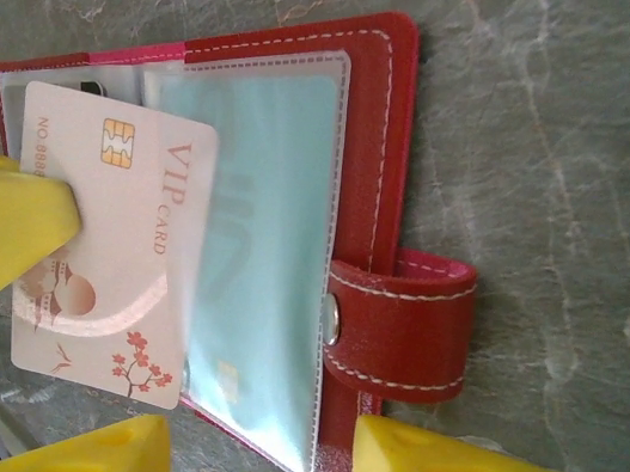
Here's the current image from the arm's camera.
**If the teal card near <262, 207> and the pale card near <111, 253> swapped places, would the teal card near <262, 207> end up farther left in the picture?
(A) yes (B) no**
A

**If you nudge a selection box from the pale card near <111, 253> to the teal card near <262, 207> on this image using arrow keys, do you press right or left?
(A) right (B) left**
A

